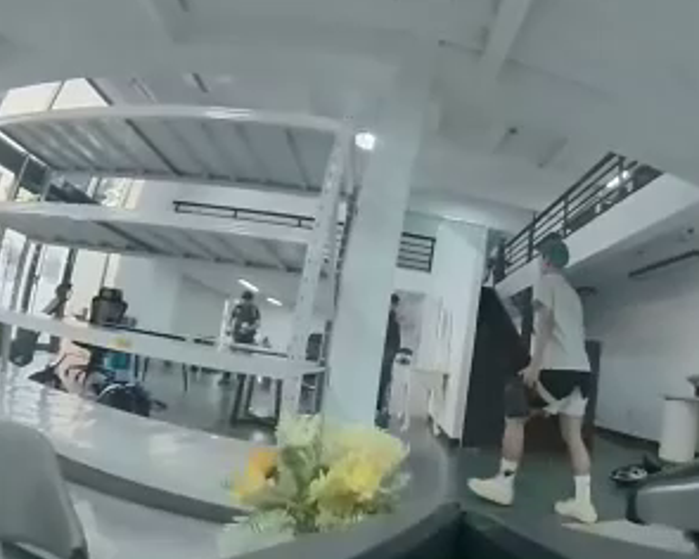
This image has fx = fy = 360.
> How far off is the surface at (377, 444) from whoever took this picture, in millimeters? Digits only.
371
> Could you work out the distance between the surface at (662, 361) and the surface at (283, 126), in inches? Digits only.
184.6
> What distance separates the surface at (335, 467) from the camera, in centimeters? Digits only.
33.4
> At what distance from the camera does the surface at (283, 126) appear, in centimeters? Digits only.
134.0
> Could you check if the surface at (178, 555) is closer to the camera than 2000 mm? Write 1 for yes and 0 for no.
1
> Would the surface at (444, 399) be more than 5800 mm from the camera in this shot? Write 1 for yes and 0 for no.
0
